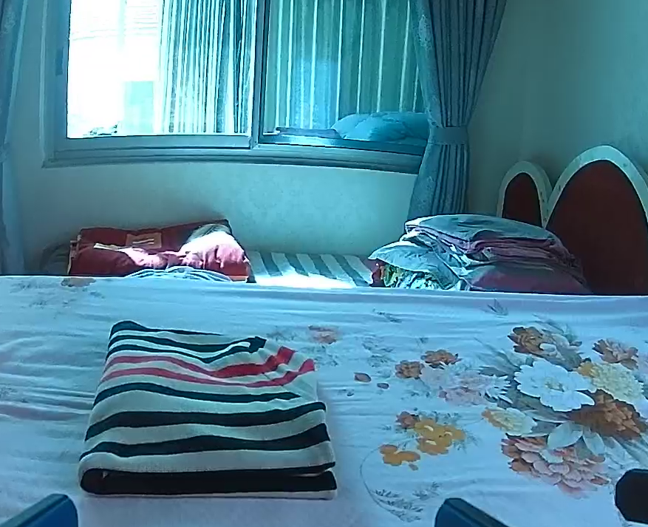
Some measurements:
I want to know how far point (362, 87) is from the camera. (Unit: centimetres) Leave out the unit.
243.6
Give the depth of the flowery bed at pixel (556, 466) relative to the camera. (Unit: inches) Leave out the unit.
20.3
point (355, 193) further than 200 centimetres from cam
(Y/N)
Y.
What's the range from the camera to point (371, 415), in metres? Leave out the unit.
0.589
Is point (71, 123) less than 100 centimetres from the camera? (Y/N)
N.
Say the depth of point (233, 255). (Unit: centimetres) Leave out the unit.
186.6
